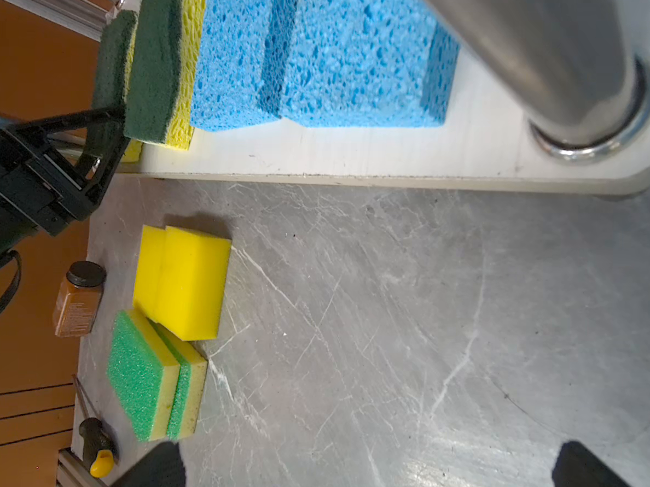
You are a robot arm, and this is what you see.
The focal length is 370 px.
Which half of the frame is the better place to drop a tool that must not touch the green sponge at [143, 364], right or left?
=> right
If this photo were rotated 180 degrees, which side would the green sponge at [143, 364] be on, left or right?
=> right
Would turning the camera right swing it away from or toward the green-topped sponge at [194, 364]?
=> away from
